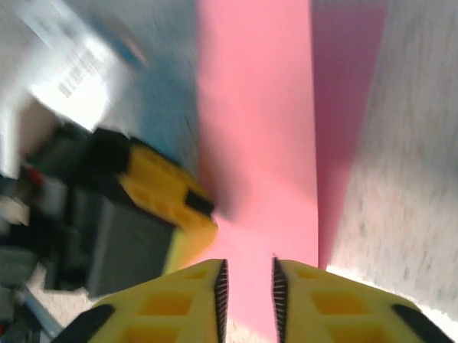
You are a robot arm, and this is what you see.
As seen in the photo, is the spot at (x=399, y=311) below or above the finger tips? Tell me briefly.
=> The spot at (x=399, y=311) appears below the finger tips in the photo.
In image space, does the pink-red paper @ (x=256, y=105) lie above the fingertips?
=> Yes.
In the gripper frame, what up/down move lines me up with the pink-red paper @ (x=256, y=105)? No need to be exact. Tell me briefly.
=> Move the gripper 1 inch up.
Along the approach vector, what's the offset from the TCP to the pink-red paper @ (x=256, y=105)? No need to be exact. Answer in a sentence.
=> The axial distance from the jaws to the pink-red paper @ (x=256, y=105) is 4 inches.
